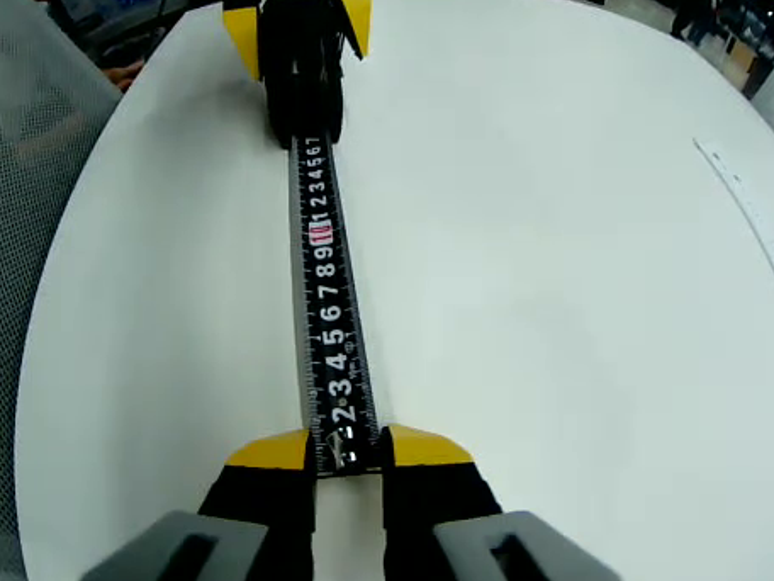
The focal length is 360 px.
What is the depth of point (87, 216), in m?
0.194
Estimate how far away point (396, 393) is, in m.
0.135
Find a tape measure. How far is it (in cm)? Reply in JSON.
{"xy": [343, 427], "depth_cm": 11.7}
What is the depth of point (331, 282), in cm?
15.0
